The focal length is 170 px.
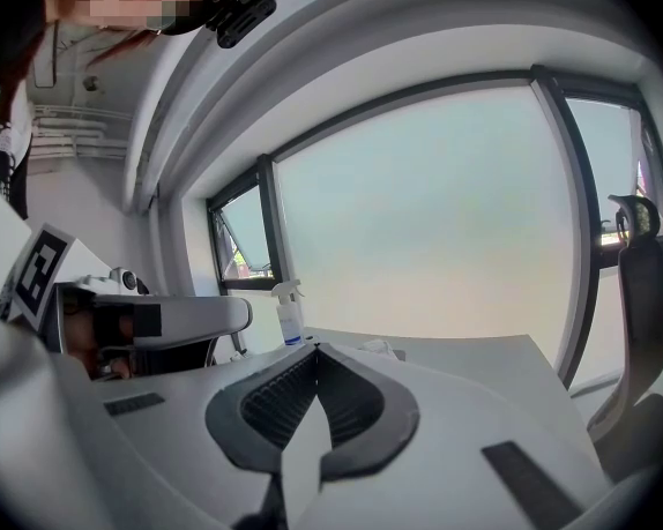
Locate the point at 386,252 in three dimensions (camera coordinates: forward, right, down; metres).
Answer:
(0.829, 0.266, -0.061)

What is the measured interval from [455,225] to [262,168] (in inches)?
44.11

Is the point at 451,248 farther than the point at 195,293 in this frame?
No

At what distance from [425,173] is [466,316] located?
673 mm

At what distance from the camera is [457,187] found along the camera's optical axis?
0.624 m

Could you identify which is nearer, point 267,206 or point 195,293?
point 267,206

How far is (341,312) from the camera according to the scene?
39.88 inches

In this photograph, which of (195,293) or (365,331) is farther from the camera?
(195,293)

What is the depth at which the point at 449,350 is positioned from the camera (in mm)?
413

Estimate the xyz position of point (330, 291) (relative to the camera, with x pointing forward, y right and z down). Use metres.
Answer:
(1.020, -0.003, 0.156)

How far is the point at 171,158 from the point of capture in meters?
0.900

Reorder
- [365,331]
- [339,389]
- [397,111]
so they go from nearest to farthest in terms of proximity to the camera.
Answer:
[339,389] < [397,111] < [365,331]

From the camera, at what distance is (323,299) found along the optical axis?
1057mm

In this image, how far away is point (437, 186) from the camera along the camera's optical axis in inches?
26.18

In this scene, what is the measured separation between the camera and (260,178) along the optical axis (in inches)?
39.76

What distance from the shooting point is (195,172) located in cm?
99.6

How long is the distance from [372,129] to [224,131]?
0.834 m

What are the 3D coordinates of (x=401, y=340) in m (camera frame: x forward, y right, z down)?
(0.518, 0.224, 0.238)

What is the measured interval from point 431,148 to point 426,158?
5.4 centimetres

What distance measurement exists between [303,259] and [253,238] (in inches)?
25.00

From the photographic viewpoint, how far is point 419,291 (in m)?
0.783

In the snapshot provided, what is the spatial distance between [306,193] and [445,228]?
2.470 ft

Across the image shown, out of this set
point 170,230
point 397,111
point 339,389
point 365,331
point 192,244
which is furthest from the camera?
point 170,230
